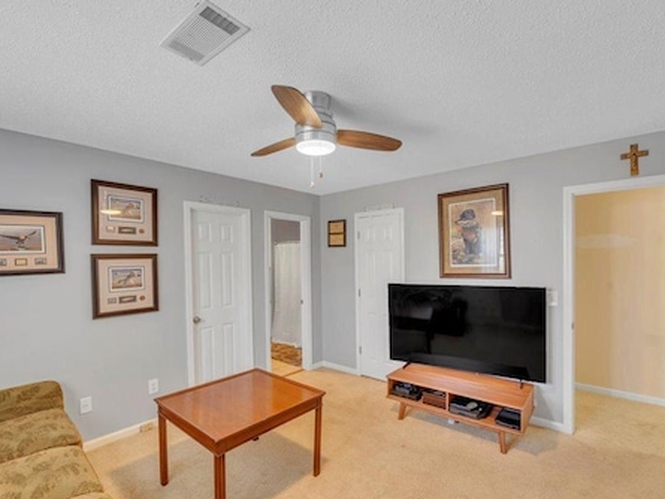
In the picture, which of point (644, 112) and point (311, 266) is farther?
point (311, 266)

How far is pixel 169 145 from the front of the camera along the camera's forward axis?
276 cm

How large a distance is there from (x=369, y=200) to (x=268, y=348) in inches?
82.6

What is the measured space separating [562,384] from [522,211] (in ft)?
4.86

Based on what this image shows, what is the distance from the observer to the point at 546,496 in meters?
1.95

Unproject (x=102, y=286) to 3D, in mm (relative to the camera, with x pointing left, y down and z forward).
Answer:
(1790, 296, 2825)

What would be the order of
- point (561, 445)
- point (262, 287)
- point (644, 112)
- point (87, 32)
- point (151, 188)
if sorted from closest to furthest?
point (87, 32) < point (644, 112) < point (561, 445) < point (151, 188) < point (262, 287)

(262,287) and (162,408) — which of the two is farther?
(262,287)

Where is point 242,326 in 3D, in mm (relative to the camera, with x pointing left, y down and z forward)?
(966, 860, 3857)

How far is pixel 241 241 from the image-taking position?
384 cm

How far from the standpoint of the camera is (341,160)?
10.1 ft

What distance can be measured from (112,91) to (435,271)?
292 cm

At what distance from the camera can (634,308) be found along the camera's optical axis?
10.5ft

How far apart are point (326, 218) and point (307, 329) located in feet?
4.86

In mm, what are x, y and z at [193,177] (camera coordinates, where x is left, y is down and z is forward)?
(1304, -683, 3407)

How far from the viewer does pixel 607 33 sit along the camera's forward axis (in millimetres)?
1308

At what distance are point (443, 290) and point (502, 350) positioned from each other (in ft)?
2.34

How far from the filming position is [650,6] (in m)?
1.16

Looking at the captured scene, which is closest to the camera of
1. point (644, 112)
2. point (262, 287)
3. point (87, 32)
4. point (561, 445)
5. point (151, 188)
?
point (87, 32)

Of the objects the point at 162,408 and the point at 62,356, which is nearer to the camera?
the point at 162,408

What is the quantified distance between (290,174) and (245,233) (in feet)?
2.77

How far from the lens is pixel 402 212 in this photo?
3.76 m

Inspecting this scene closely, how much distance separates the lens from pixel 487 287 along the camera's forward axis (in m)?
2.90
